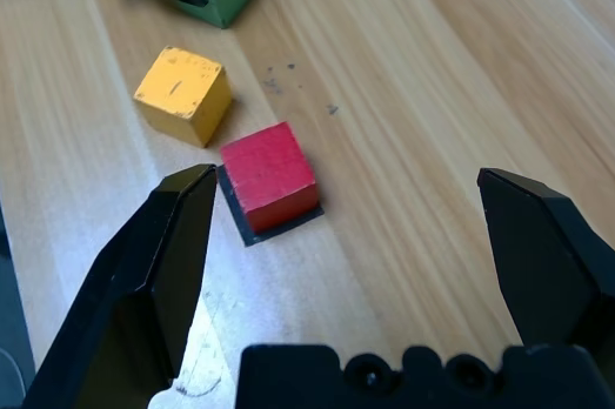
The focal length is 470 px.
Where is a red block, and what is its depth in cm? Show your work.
Pixel: (269, 172)
Edges: (253, 134), (289, 219)
Apparent size = √((289 − 253)² + (219 − 134)²) = 92 px
Actual size ≈ 5.1 cm
Depth = focal length × actual size ÷ apparent size = 470 × 5.1 ÷ 92 = 26.1 cm
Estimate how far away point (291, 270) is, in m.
0.255
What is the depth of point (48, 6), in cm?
33.6
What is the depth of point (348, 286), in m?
0.251
